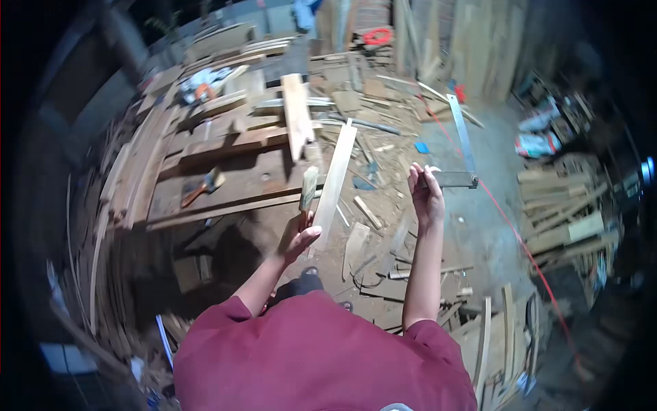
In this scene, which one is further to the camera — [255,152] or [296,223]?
[255,152]

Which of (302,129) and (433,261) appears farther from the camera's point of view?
(302,129)

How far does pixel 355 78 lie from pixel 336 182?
1778 mm

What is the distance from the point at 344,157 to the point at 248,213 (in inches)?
45.11

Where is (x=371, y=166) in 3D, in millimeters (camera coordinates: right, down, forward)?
(300, -353, 1580)

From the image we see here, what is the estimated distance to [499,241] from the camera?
1385 millimetres

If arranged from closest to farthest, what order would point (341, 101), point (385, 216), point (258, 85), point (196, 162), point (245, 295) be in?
point (245, 295) → point (196, 162) → point (258, 85) → point (385, 216) → point (341, 101)

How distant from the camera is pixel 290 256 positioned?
40.9 cm

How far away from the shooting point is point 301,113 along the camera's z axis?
24.82 inches

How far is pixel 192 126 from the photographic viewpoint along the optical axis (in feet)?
2.247

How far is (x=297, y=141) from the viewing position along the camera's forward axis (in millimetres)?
608

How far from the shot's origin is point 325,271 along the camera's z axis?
1373 mm

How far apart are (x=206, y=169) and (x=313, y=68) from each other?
1942mm

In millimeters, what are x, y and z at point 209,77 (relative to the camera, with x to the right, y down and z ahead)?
(-658, -720, 814)

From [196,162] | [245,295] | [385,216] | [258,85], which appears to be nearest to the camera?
[245,295]

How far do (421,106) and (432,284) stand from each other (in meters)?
1.838

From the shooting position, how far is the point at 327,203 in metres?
0.417

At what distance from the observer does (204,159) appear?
61.1cm

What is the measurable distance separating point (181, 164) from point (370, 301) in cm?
130.2

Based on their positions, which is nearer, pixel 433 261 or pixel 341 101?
pixel 433 261

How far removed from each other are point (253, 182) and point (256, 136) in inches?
5.85

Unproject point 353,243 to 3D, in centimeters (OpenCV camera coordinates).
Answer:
(14.0, 21.1, 141.9)

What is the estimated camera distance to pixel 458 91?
5.646ft
